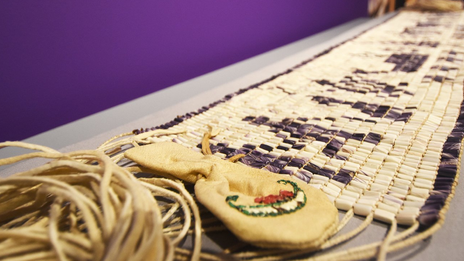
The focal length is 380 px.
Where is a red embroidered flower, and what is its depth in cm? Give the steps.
Pixel: (274, 197)
Endpoints: (254, 201), (293, 193)
Span in pixels = sqrt((293 - 254)^2 + (201 - 193)^2) = 40 px
Real span ≈ 1.6 cm
Depth = focal length * real span / span in pixels = 380 * 1.6 / 40 = 15.2 cm
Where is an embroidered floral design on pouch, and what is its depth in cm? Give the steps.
Pixel: (273, 202)
Endpoints: (230, 206), (307, 197)
Span in pixels = sqrt((307 - 230)^2 + (206 - 197)^2) = 78 px
Real span ≈ 2.9 cm
Depth = focal length * real span / span in pixels = 380 * 2.9 / 78 = 14.1 cm
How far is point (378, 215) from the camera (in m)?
0.15
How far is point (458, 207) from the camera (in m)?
0.15
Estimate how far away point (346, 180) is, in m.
0.17
